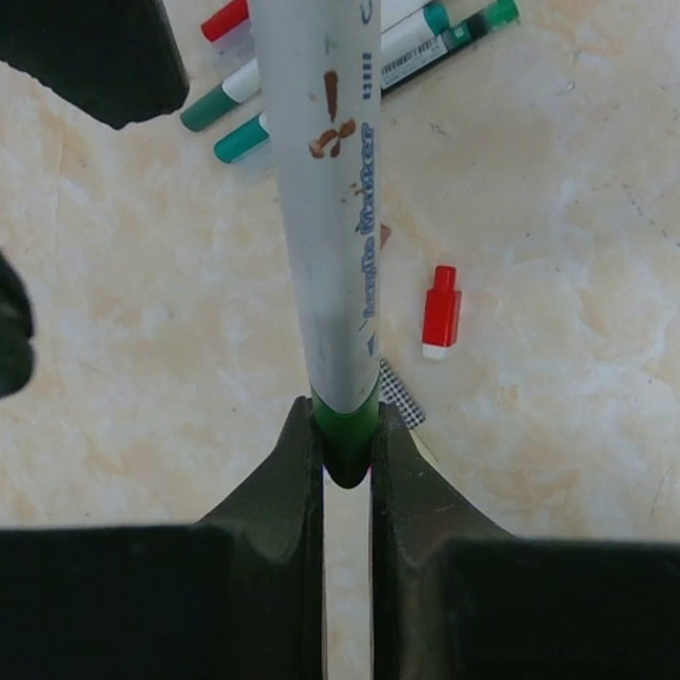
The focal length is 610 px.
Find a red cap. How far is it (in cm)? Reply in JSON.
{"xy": [441, 325], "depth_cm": 26.2}
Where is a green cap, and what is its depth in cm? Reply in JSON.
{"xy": [216, 105], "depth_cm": 29.0}
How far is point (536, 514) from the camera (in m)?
0.274
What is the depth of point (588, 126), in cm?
23.0
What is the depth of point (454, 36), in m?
0.235
